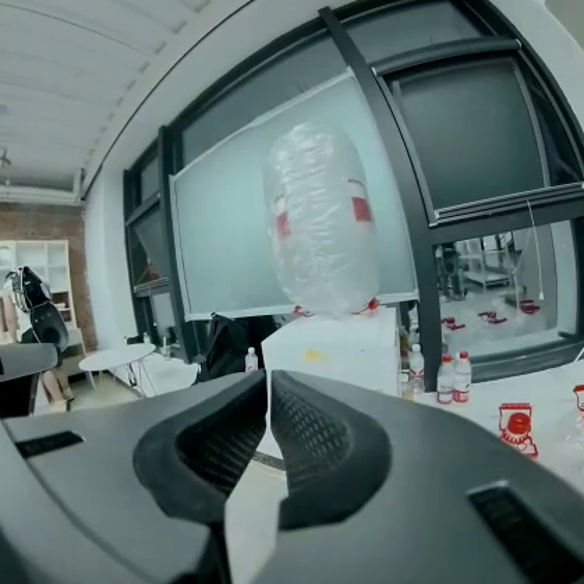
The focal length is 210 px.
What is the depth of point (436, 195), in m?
0.825
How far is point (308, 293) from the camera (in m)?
0.467
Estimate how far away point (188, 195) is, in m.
1.765
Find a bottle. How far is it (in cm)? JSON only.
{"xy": [319, 220], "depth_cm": 46.5}
